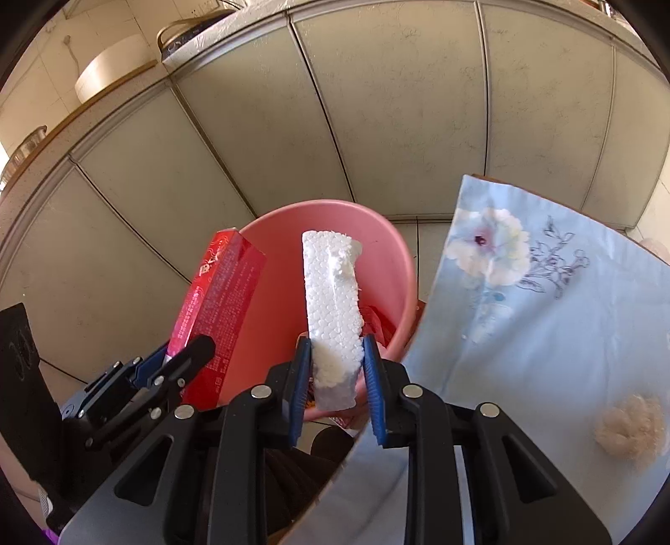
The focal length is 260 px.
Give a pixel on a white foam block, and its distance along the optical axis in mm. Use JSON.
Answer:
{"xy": [331, 289], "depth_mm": 133}

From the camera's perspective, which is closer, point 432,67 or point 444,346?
point 444,346

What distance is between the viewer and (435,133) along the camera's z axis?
52.8cm

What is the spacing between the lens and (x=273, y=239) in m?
0.299

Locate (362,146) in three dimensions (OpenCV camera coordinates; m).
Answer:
(0.068, -0.337, 0.611)

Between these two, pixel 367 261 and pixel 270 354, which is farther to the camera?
pixel 270 354

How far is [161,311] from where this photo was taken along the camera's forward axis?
1.745 ft

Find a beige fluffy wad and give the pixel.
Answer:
(628, 428)

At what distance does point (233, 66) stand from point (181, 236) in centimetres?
46.4

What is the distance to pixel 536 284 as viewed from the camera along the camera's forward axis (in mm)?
159

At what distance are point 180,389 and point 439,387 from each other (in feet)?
0.522

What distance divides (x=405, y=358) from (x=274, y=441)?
0.114 m

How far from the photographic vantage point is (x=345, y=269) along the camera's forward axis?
0.455 ft

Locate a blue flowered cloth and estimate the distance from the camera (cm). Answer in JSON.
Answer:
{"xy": [545, 319], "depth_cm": 14.5}

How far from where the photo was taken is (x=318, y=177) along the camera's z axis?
726mm

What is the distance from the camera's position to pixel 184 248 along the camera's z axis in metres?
0.606

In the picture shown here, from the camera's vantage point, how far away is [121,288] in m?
0.423

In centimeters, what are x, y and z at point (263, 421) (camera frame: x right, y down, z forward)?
(-2.2, 4.5, 6.8)

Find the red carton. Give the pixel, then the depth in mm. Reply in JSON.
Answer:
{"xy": [218, 302], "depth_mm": 166}

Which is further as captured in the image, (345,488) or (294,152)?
(294,152)

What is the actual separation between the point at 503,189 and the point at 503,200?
1.4cm
